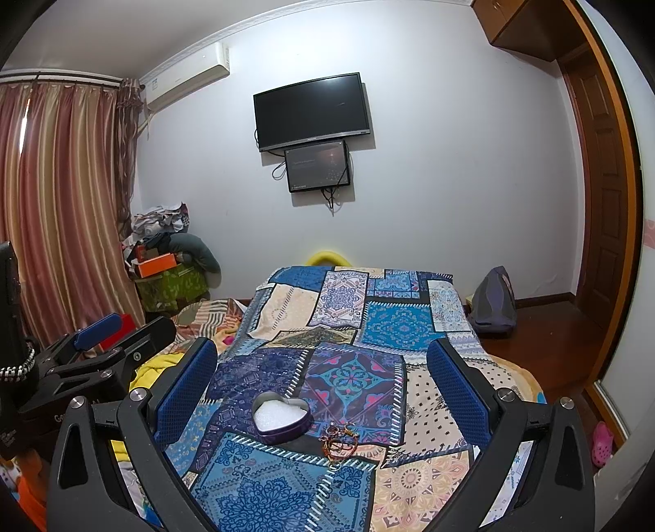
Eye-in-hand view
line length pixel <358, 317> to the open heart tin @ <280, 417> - 1.6 ft
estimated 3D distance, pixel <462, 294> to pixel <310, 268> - 3.9 ft
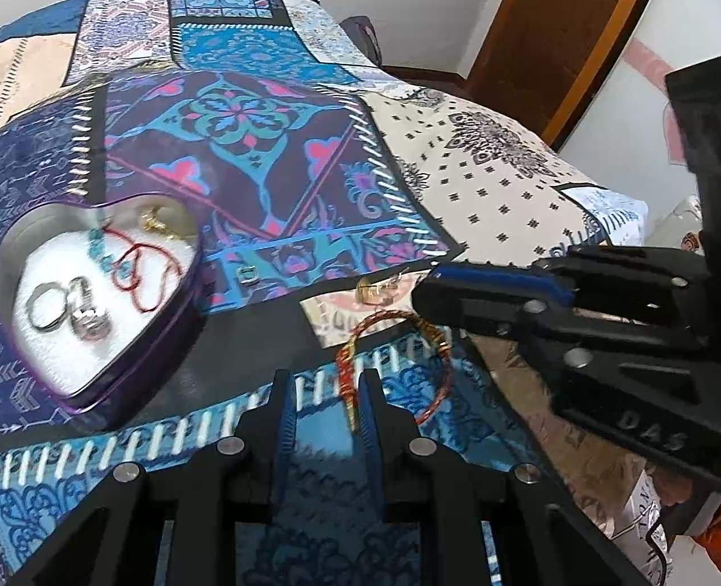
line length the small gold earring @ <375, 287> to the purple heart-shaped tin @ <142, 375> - 0.4 ft
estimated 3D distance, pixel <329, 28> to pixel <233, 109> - 1.7 ft
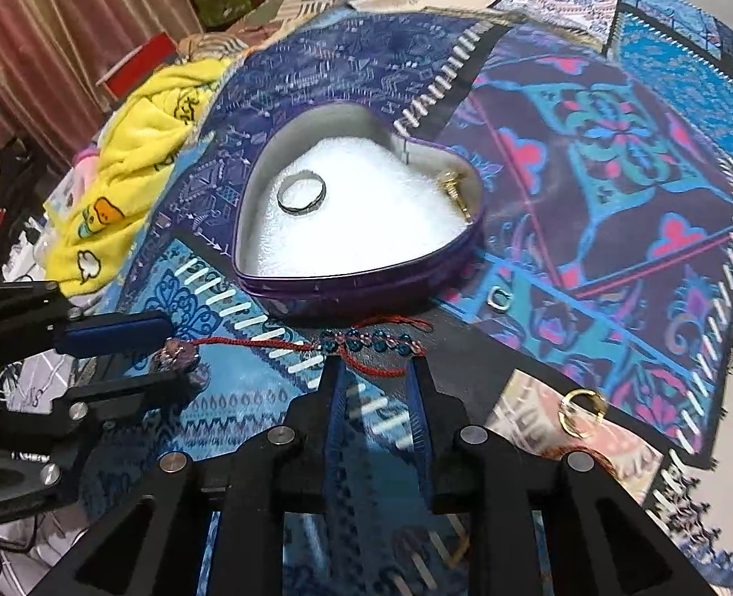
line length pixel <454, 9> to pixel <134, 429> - 1.7 ft
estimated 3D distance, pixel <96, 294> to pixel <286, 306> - 1.3 ft
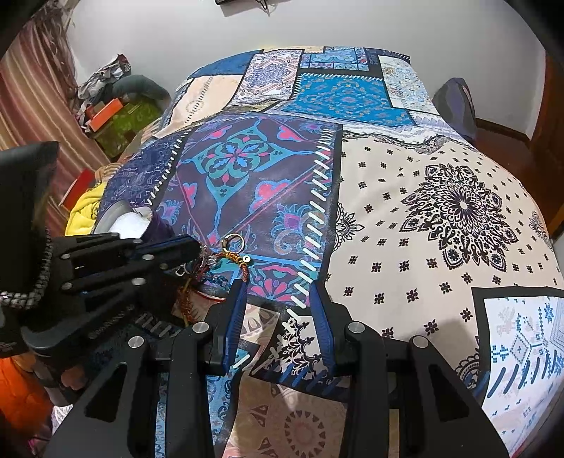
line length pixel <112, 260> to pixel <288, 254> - 0.5 ft
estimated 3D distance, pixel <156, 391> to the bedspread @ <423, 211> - 0.6 ft
